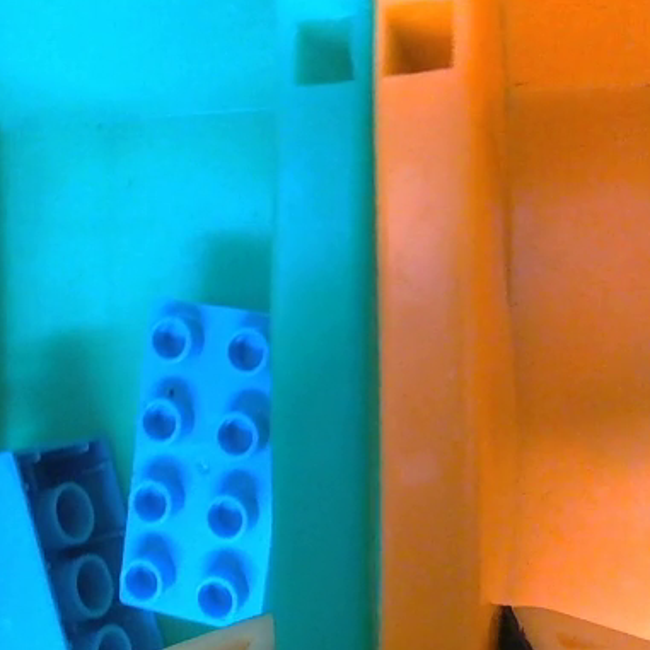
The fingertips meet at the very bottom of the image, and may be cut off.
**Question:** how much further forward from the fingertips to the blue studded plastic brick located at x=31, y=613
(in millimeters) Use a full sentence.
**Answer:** Measured along the approach axis, the fingertips are short of the blue studded plastic brick located at x=31, y=613 by 28mm.

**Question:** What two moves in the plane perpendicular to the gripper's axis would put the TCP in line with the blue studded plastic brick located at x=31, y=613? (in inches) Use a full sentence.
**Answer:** Aligning the claw with the blue studded plastic brick located at x=31, y=613 in the gripper frame takes 2.8in to the left and 0.9in down.

